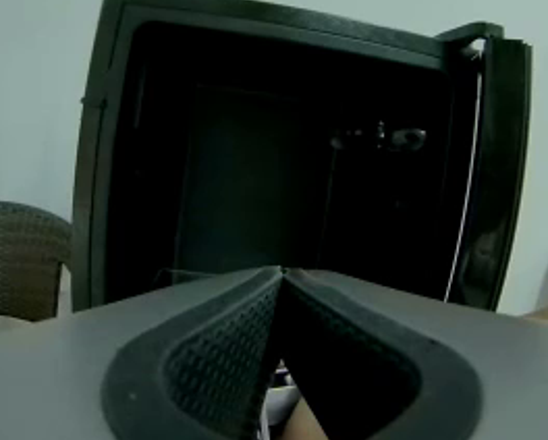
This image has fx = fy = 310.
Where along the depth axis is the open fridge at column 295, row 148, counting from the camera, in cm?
56.4
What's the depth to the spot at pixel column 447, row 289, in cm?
30.0
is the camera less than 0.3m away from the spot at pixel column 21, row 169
no
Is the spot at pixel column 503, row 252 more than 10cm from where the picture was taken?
yes
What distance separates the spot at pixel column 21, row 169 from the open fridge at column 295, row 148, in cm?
71.0
